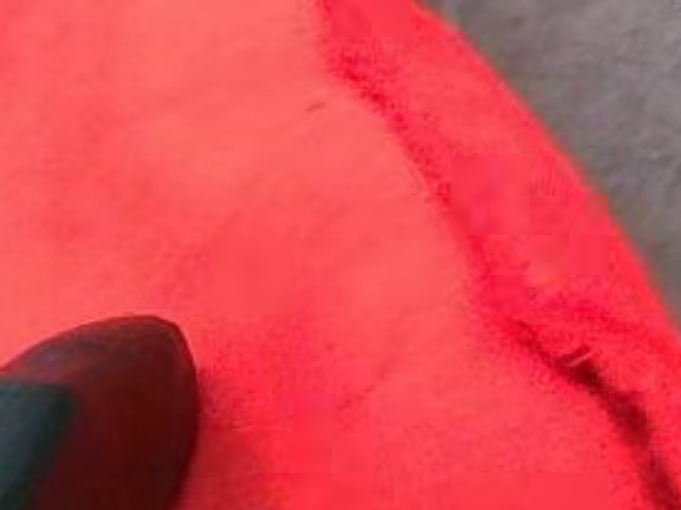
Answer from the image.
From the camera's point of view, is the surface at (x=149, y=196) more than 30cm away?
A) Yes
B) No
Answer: B)
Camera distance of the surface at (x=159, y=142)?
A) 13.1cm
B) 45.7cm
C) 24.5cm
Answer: A)
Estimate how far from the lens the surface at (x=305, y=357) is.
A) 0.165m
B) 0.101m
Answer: B)
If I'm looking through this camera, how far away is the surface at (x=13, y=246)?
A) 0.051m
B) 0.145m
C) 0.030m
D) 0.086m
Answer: B)
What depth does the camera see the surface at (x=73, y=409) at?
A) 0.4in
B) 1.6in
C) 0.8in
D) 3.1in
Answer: D)
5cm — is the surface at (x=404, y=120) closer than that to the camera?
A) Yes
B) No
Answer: B)
